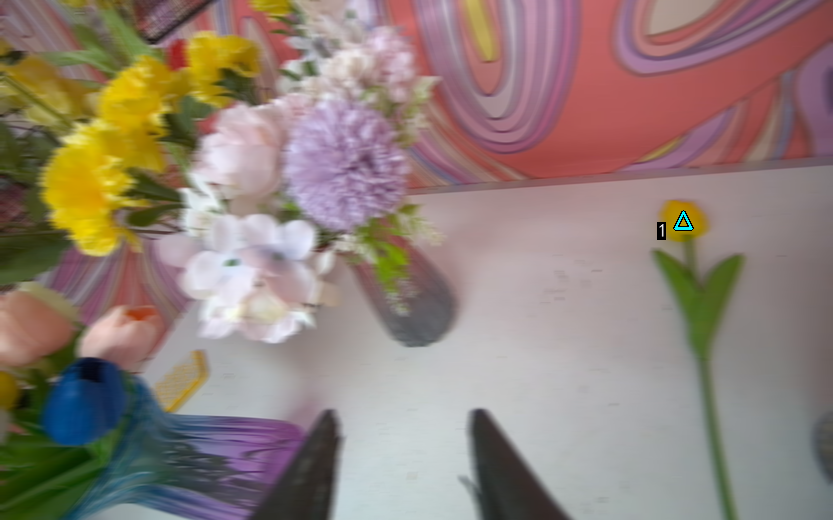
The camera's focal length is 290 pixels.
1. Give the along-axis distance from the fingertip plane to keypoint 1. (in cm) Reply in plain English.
24.8 centimeters from the fingertips.
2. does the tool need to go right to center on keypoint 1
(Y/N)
Y
